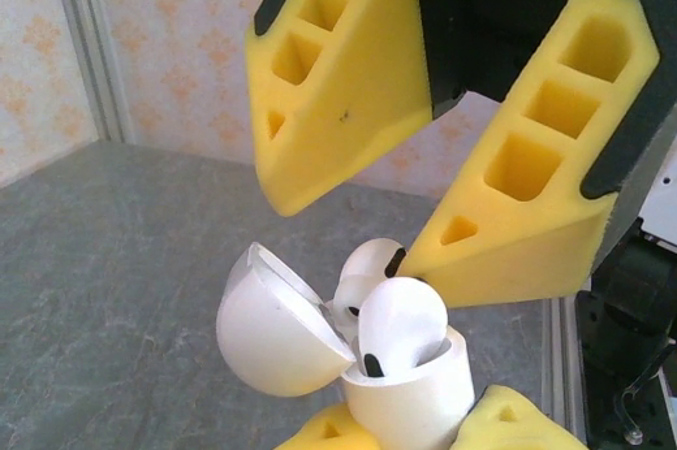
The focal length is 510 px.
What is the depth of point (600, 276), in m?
0.421
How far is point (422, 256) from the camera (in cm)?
8.9
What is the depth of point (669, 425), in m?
0.426
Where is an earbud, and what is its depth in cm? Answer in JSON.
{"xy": [404, 317], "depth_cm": 8.2}
